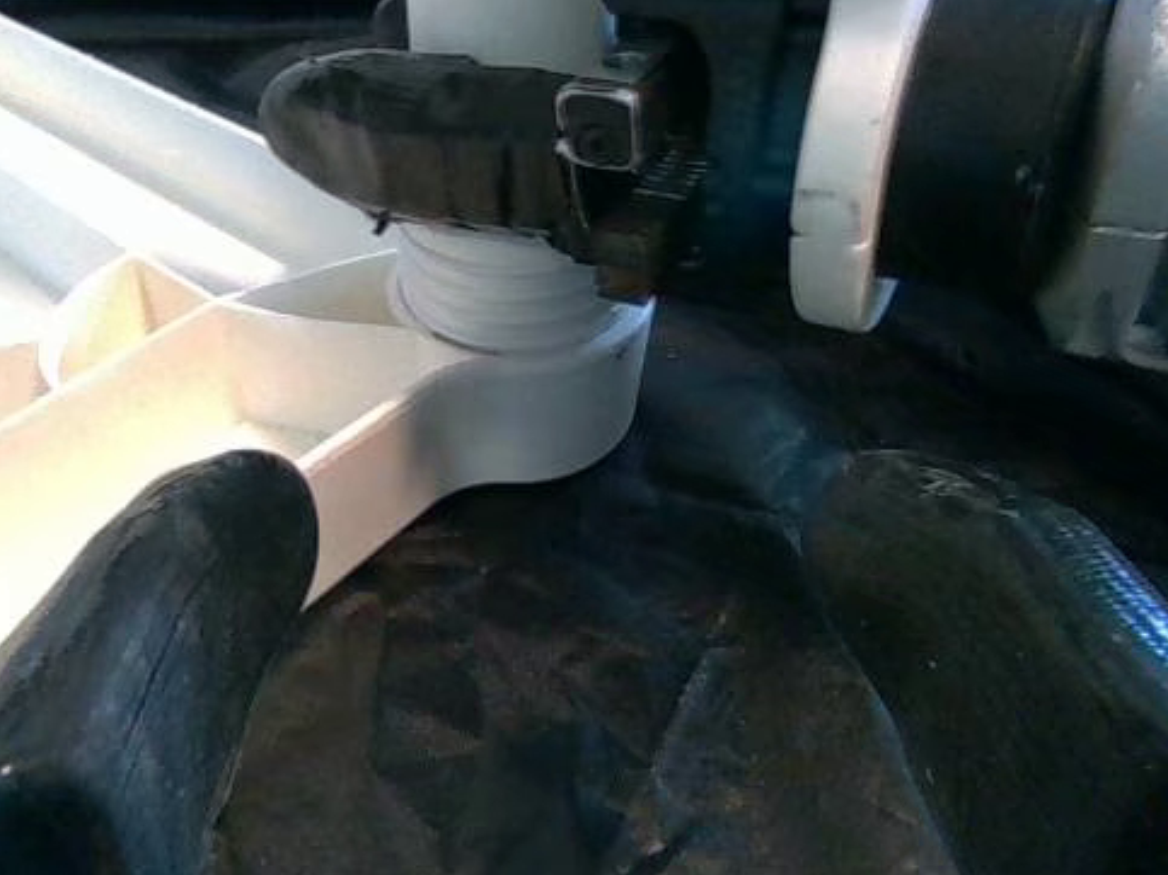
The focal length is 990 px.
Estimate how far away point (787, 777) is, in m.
0.159
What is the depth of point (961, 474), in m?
0.084
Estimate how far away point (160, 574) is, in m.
0.073
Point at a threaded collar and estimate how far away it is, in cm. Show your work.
Pixel: (489, 281)
Endpoints: (400, 280), (613, 309)
Span in pixels = sqrt((613 - 400)^2 + (309 - 280)^2) = 215 px
Physical span: about 4.4 cm
Depth = focal length * physical span / span in pixels = 990 * 4.4 / 215 = 20.3 cm
